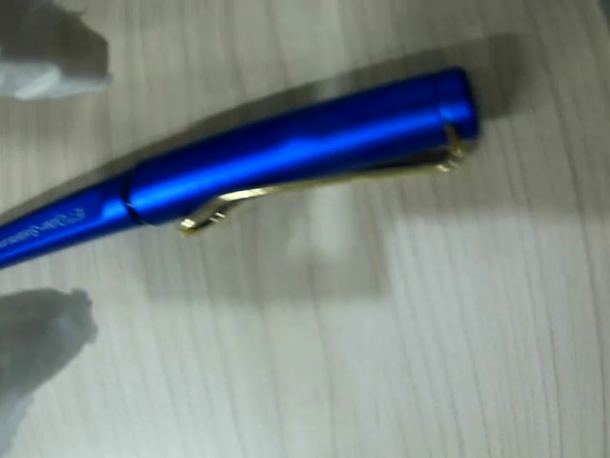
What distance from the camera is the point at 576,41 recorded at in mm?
84

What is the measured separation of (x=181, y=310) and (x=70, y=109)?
5.1 cm

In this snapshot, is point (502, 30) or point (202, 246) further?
point (202, 246)

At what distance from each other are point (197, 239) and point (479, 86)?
60 millimetres

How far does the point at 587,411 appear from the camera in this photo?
8.6 centimetres

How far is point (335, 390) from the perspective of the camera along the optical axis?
0.10m

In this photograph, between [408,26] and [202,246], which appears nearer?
[408,26]

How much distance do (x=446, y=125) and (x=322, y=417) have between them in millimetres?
57

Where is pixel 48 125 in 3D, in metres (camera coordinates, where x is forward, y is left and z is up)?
(0.113, 0.065, 0.027)

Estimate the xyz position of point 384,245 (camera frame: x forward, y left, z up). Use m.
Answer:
(0.098, -0.009, -0.001)

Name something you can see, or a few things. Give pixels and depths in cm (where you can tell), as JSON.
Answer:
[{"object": "wire clip", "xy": [324, 181]}, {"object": "blue pen", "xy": [287, 157], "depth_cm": 9.0}, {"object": "tabletop", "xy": [428, 335], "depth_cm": 9.7}]

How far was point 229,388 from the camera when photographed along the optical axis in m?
0.11

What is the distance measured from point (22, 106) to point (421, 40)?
9.6 centimetres

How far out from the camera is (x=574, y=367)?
0.09 metres

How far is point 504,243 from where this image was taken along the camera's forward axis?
92mm

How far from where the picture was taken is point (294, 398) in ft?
0.34

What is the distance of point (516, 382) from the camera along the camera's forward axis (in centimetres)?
9.1
